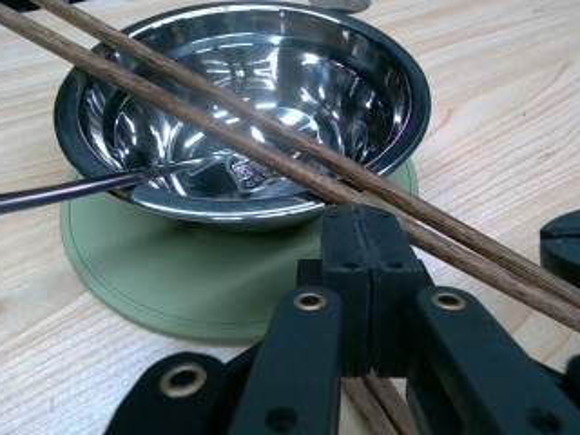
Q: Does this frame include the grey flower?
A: no
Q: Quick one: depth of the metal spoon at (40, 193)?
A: roughly 9.4 centimetres
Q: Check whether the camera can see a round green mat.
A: yes
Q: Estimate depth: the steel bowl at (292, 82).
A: roughly 19.7 centimetres
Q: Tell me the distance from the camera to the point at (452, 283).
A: roughly 15.3 centimetres
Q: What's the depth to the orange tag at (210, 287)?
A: not found
